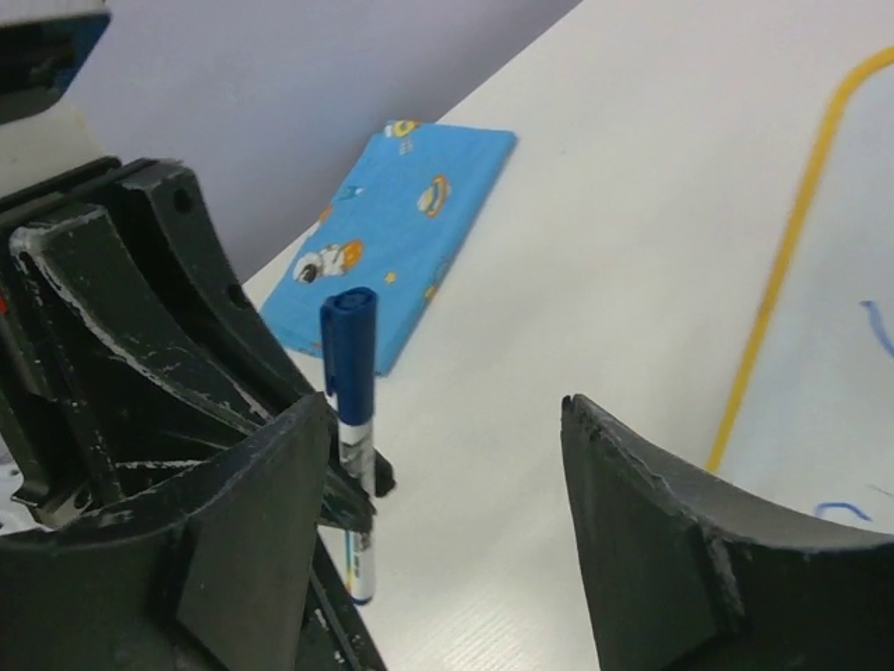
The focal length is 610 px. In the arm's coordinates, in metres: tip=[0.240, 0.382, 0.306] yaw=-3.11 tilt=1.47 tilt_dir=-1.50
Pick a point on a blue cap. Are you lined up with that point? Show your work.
Blue cap: at (348, 308)
Where the gripper would land, going straight down: (624, 601)
Error right in the picture ≈ -0.017 m
Error up in the picture ≈ 0.020 m
Picture right, in the arm's axes = (cos(yaw), sin(yaw)) = (cos(-3.11), sin(-3.11)) = (-1.000, -0.032)
Picture up, in the arm's axes = (-sin(yaw), cos(yaw)) = (0.032, -1.000)
Move = error right · picture right + error up · picture up = -0.017 · (-1.000, -0.032) + 0.020 · (0.032, -1.000) = (0.018, -0.019) m
Target = tip + move = (0.240, 0.382) + (0.018, -0.019) = (0.258, 0.363) m
Length of the move = √(0.018² + (-0.019)²) = 0.026 m
Lined up (within 0.02 m)? 0.026 ≥ 0.02, so no
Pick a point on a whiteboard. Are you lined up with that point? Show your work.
Whiteboard: at (883, 432)
Where the gripper would land, going straight down: (624, 601)
Error right in the picture ≈ 0.131 m
Error up in the picture ≈ 0.035 m
Picture right, in the arm's axes = (cos(yaw), sin(yaw)) = (cos(-3.11), sin(-3.11)) = (-1.000, -0.032)
Picture up, in the arm's axes = (-sin(yaw), cos(yaw)) = (0.032, -1.000)
Move = error right · picture right + error up · picture up = 0.131 · (-1.000, -0.032) + 0.035 · (0.032, -1.000) = (-0.130, -0.039) m
Target = tip + move = (0.240, 0.382) + (-0.130, -0.039) = (0.110, 0.343) m
Length of the move = √((-0.130)² + (-0.039)²) = 0.136 m
Lined up (within 0.02 m)? 0.136 ≥ 0.02, so no
